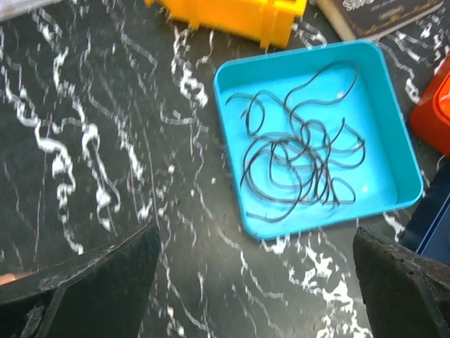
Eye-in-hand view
**Would a 100 mm advance of the TCP along its approach vector fall short of the shallow square teal plastic tray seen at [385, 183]?**
Yes.

**Give me the fingertip distance to the small yellow plastic bin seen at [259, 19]. Measure in mm.**
301 mm.

**Could you work out how far sideways the hand must move to line up with the dark paperback book? Measure in mm.**
131 mm right.

**How far should the hand move laterally to line up with the shallow square teal plastic tray? Measure in mm.**
149 mm right.

**How much more forward travel do the fingers need to be level with the dark paperback book? Measure in mm.**
347 mm.

